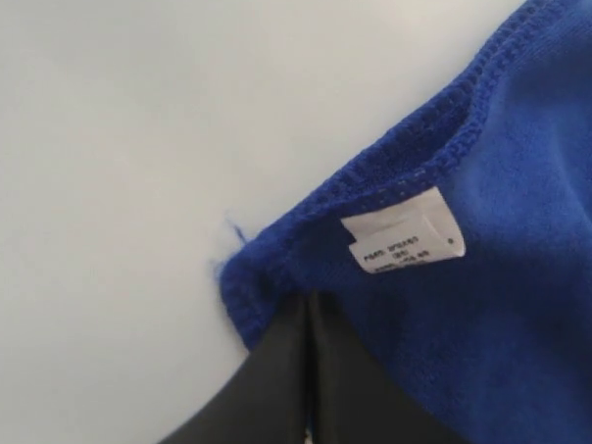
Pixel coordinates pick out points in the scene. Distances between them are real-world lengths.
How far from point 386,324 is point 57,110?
100mm

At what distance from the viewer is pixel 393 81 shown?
14.4 centimetres

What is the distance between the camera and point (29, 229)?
0.378 feet

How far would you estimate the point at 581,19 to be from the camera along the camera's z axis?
147mm

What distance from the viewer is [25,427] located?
0.11m

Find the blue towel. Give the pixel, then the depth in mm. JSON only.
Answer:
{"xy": [498, 281], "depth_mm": 136}

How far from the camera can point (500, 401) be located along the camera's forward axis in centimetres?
13.4

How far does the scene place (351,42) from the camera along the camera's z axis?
14.3cm

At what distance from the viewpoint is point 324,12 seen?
141 mm

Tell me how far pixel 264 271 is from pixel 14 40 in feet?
0.28

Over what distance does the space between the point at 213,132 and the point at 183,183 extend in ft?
0.05

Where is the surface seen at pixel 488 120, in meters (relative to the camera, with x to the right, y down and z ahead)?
(0.055, -0.029, 0.137)

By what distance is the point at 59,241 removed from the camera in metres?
0.12

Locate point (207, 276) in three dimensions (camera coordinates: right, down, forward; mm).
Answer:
(-23, 14, 126)

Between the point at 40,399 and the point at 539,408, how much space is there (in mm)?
129
